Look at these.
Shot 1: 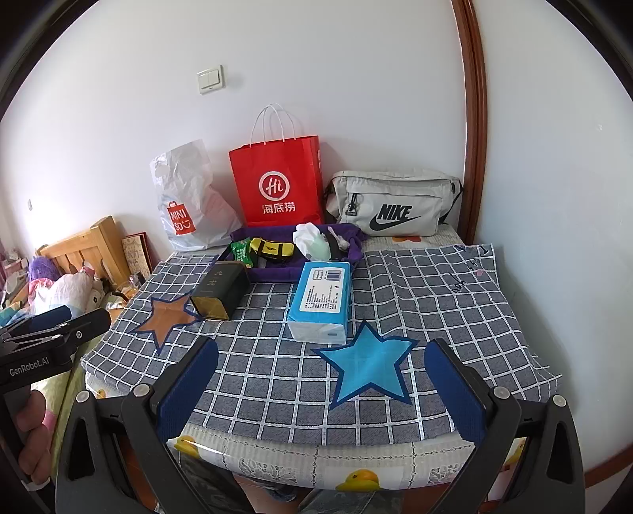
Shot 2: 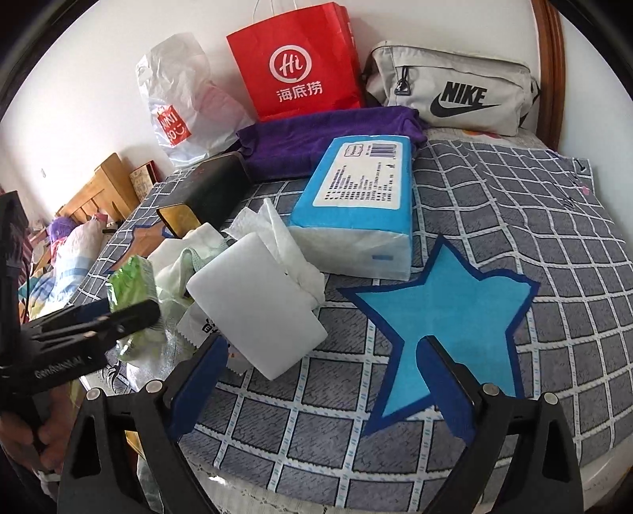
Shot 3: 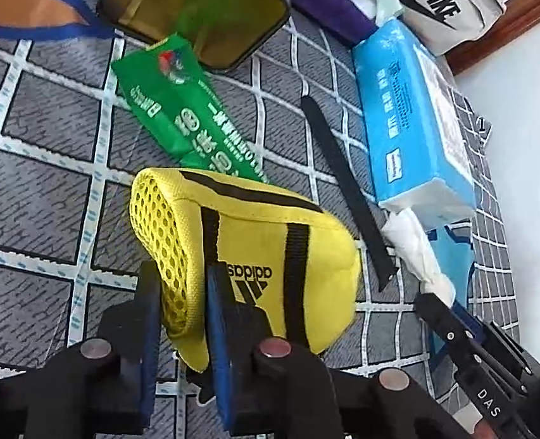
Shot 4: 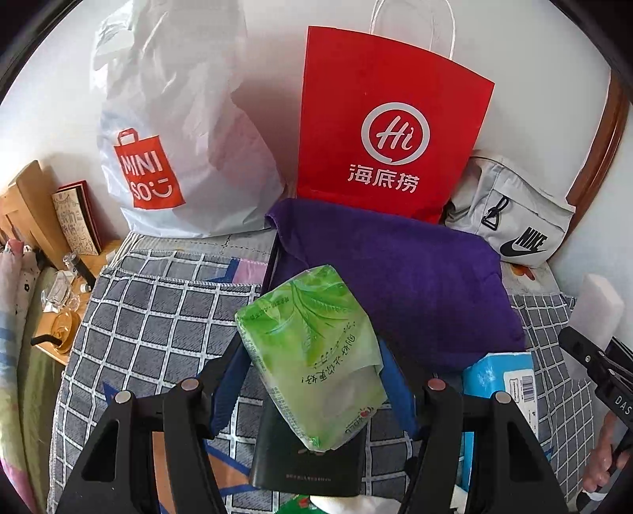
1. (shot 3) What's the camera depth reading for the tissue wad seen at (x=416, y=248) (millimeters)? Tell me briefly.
It's roughly 273 millimeters from the lens.
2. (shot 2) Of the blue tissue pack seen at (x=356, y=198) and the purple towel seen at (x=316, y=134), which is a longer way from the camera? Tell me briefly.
The purple towel, by depth.
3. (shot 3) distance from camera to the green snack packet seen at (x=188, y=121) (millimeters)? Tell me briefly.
It's 168 millimeters away.
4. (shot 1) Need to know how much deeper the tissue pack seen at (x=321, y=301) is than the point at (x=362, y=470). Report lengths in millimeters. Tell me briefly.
Approximately 174 millimeters.
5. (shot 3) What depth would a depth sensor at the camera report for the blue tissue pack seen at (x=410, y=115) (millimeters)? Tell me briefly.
It's roughly 265 millimeters from the lens.
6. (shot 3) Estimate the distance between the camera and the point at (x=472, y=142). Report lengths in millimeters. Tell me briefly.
Close to 575 millimeters.
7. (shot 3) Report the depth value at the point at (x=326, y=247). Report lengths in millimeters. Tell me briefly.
Depth: 159 millimeters.
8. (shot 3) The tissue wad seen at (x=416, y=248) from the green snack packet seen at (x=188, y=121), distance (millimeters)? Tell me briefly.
Roughly 191 millimeters.
